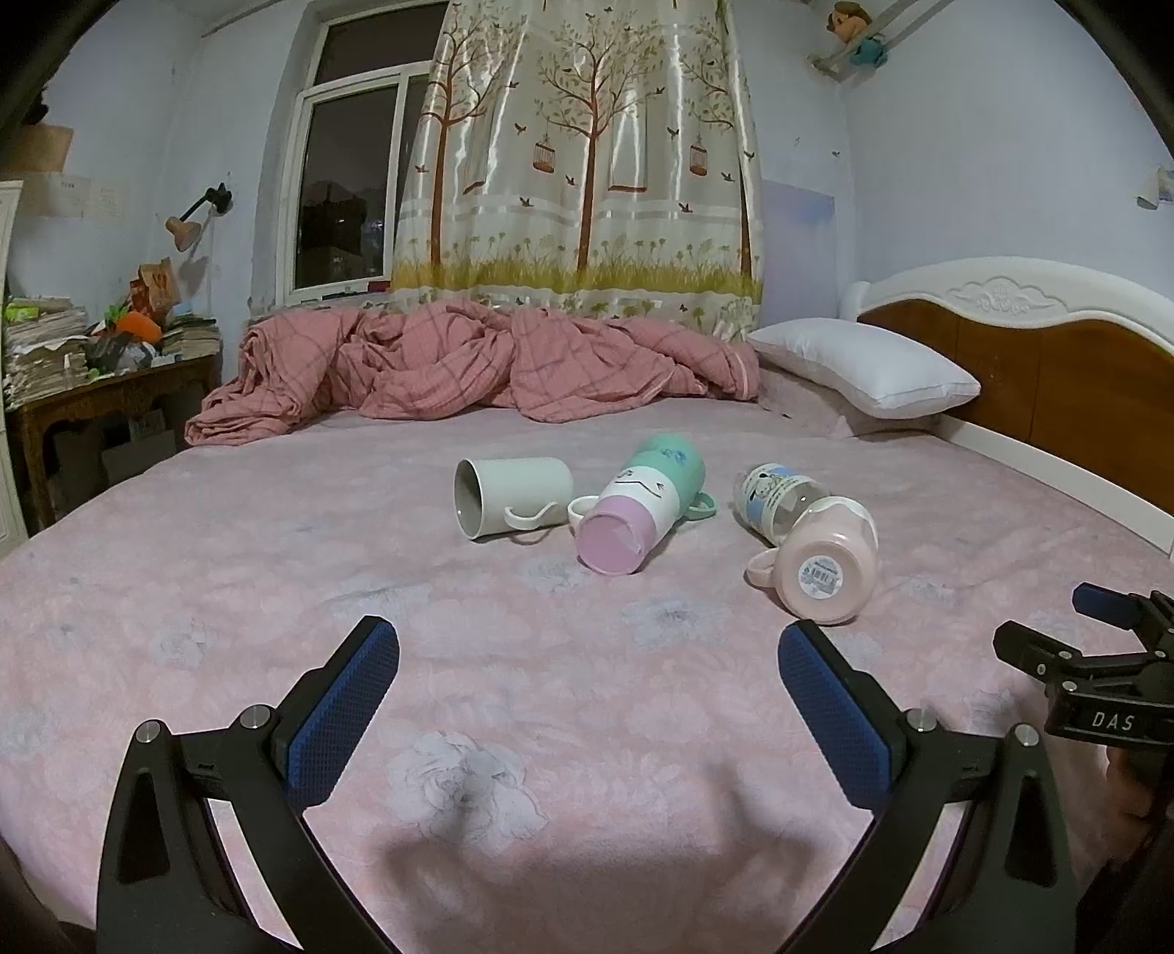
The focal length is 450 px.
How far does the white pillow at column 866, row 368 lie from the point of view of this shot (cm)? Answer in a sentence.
The distance from the camera to the white pillow at column 866, row 368 is 85.0 cm.
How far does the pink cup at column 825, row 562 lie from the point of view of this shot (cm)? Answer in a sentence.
The distance from the camera to the pink cup at column 825, row 562 is 29.3 cm.
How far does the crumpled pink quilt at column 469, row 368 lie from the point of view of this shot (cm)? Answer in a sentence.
The distance from the camera to the crumpled pink quilt at column 469, row 368 is 103.7 cm.
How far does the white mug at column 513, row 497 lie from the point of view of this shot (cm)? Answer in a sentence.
The distance from the camera to the white mug at column 513, row 497 is 43.9 cm.
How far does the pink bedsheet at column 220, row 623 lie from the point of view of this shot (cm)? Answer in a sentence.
The distance from the camera to the pink bedsheet at column 220, row 623 is 26.8 cm.
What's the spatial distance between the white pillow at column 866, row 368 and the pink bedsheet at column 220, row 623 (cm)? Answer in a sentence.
Taking depth into account, the white pillow at column 866, row 368 and the pink bedsheet at column 220, row 623 are 116.8 cm apart.
